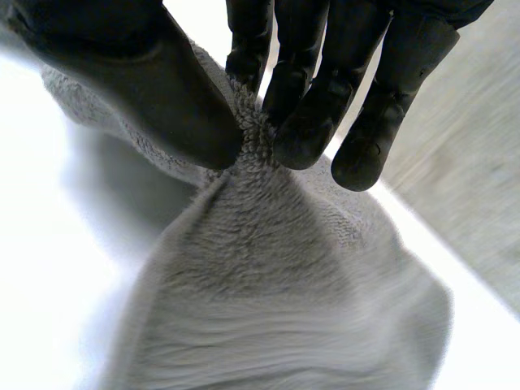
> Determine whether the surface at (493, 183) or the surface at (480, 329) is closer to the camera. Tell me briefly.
The surface at (480, 329).
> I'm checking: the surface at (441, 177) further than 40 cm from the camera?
Yes.
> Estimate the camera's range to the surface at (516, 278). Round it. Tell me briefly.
Maybe 49 cm.
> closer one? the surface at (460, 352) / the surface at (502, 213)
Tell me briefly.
Closer: the surface at (460, 352)
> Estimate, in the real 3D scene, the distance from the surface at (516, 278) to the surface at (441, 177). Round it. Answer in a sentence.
The distance is about 19 cm.
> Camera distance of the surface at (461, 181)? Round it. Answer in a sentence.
It's about 55 cm away.
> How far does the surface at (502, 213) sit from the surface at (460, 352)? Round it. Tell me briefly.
Roughly 26 cm.
